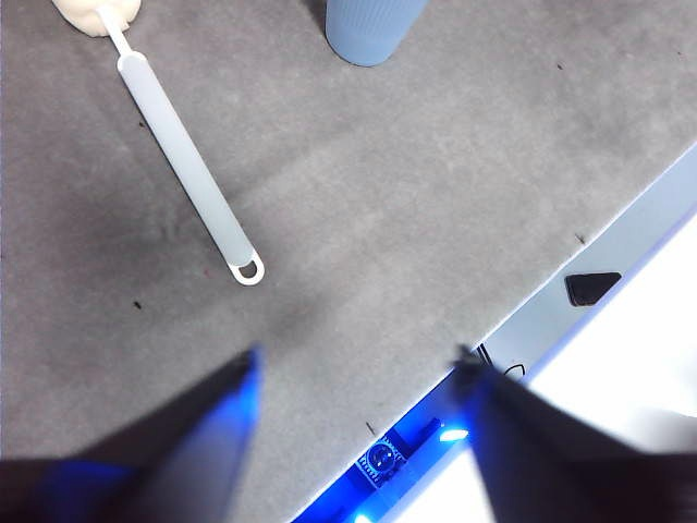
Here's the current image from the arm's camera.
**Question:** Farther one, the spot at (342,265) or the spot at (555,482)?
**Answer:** spot at (342,265)

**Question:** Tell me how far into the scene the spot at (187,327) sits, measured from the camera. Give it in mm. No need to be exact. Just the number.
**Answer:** 294

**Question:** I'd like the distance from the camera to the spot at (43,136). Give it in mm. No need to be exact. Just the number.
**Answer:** 310

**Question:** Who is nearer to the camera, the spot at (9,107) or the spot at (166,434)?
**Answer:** spot at (166,434)

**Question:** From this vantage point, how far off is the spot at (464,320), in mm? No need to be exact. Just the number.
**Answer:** 340

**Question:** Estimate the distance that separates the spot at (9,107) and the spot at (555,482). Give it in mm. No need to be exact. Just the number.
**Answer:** 366

